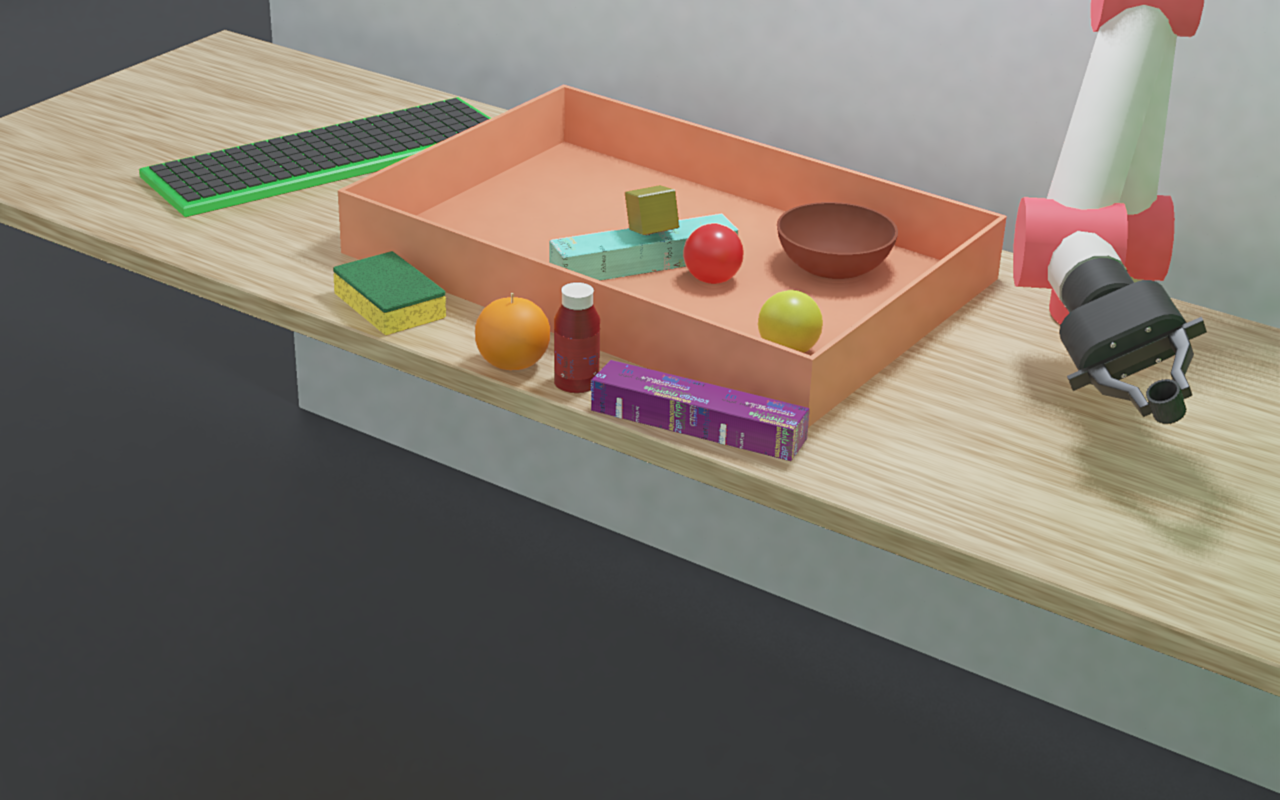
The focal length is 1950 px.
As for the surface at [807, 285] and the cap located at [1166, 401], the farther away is the surface at [807, 285].
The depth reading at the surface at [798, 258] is 2.1 metres.
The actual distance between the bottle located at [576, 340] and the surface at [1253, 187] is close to 0.8 metres.
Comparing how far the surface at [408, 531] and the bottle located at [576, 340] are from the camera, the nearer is the bottle located at [576, 340].
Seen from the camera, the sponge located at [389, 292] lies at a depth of 2.0 metres.
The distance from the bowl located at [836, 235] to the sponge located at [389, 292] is 0.5 metres.
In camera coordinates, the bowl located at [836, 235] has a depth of 2.2 metres.
